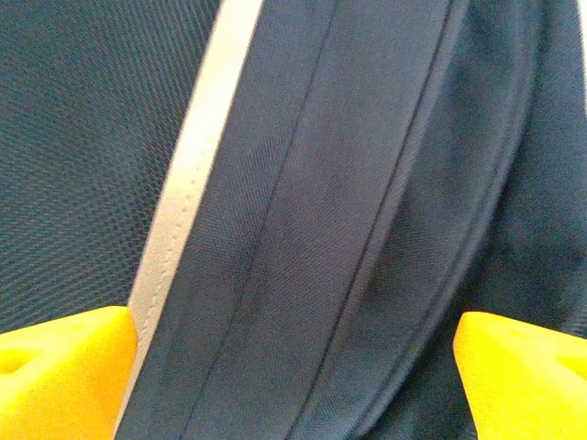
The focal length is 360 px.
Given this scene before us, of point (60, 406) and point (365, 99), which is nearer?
point (60, 406)

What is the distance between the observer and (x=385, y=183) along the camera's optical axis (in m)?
0.11

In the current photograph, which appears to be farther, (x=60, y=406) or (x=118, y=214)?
(x=118, y=214)

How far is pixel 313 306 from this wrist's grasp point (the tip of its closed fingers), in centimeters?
1.4

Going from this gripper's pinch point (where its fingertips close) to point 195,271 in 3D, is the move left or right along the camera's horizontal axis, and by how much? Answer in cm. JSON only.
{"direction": "left", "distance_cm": 2.7}

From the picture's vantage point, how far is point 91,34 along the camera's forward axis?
3.86 inches

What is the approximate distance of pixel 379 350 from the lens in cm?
11.7

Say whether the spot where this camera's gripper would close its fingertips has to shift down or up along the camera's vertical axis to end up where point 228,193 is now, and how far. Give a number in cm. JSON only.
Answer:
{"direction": "up", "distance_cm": 3.7}

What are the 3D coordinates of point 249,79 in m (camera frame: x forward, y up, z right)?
(0.095, 0.037, -0.011)

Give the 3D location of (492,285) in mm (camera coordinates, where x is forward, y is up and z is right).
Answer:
(124, -23, 71)

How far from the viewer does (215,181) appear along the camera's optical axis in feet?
0.31

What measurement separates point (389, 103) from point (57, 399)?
0.11 metres

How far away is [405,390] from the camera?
124 millimetres

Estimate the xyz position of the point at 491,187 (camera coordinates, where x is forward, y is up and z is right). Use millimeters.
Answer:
(113, 10, 64)

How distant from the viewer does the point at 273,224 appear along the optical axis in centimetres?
10.3

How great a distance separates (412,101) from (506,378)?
7.7 cm

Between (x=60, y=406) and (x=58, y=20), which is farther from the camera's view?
(x=58, y=20)

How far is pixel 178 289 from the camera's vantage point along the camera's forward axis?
0.10 metres

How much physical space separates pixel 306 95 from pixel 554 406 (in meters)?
0.09

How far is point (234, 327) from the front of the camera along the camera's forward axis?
10.4 centimetres

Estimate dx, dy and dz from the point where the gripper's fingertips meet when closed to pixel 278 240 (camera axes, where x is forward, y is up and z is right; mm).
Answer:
(9, 24, -5)

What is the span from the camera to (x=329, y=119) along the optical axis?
104 millimetres

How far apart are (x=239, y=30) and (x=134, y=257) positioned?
2.65 inches

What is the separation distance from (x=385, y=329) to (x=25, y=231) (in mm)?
111

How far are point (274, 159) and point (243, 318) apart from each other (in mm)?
47
